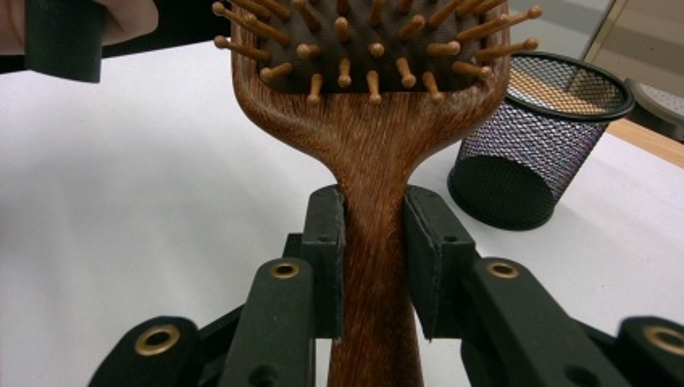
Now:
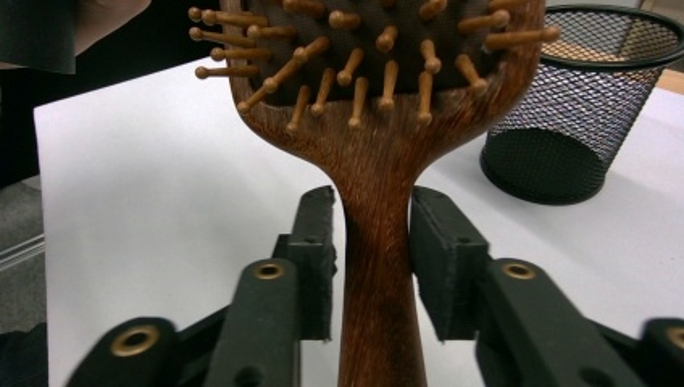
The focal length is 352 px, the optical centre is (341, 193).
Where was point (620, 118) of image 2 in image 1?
[573, 154]
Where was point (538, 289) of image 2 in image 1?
on the gripper
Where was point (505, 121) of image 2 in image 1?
[473, 147]
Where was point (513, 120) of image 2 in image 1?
[480, 146]
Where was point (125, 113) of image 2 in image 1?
[92, 99]
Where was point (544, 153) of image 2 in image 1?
[504, 182]
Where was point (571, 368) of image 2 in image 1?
on the gripper
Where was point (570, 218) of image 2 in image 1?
[522, 243]
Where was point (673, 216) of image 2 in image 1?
[607, 248]
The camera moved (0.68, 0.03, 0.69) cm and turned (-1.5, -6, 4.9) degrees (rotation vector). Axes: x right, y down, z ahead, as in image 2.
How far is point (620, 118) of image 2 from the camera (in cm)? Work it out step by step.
Same point in image 1: (573, 154)
Lens distortion: small
Without the rotation = (573, 154) rotated by (1.5, 6, -4.9) degrees = (626, 118)
Shift in x = 626 - 620 = 6 px, too small to triangulate
Depth: about 19.3 cm
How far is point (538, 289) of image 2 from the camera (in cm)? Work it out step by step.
Same point in image 1: it moves with the camera, so can't triangulate
Depth: about 6.1 cm
